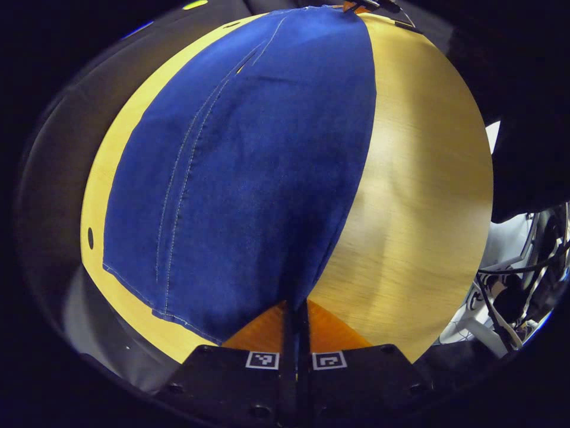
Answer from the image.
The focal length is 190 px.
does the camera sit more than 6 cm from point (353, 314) Yes
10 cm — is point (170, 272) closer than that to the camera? No
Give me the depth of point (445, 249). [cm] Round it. 12 cm
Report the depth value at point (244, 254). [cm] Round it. 15 cm
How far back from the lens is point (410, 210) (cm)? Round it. 13 cm
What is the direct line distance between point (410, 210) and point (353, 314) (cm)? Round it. 11 cm
